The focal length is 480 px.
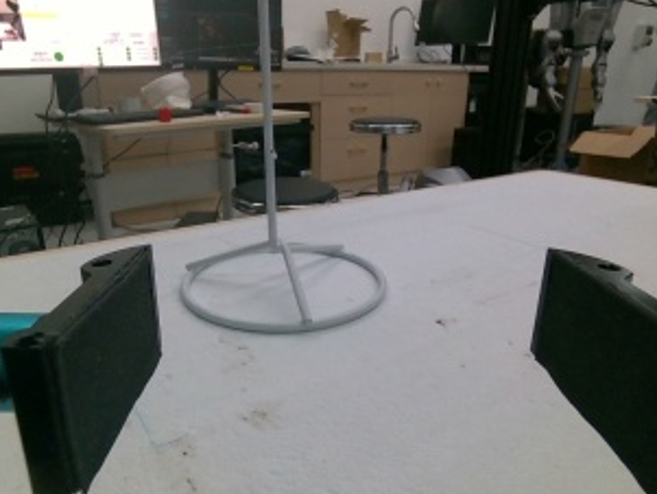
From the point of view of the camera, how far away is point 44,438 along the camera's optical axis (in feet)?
0.203

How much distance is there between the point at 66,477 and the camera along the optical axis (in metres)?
0.064

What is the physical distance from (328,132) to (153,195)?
1.426 m

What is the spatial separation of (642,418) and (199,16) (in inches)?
78.17

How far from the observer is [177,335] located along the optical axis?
26.0 cm

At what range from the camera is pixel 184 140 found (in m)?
2.142

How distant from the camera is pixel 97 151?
161.4 centimetres

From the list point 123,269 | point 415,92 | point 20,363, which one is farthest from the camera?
point 415,92

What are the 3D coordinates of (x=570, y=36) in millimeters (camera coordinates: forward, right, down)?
(3203, 1586, -1385)

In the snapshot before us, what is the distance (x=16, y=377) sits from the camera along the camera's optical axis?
0.059 metres

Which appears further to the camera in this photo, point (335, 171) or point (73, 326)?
point (335, 171)

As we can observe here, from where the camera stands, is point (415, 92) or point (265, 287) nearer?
point (265, 287)

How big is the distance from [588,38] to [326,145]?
181.8 cm

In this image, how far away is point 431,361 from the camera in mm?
243

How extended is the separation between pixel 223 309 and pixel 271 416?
104 millimetres

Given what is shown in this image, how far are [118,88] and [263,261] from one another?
1919 mm

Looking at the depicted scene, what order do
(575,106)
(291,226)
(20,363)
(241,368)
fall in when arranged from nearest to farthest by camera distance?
(20,363)
(241,368)
(291,226)
(575,106)

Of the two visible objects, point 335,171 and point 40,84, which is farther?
point 335,171

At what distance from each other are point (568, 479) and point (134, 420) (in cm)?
17.0

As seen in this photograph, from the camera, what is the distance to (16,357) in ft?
0.192

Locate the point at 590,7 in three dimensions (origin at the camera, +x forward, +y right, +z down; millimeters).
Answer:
(3072, 1642, -1504)

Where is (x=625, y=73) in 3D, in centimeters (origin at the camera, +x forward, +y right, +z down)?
(389.9, 235.3, -138.0)

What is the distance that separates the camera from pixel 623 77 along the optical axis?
3913 millimetres
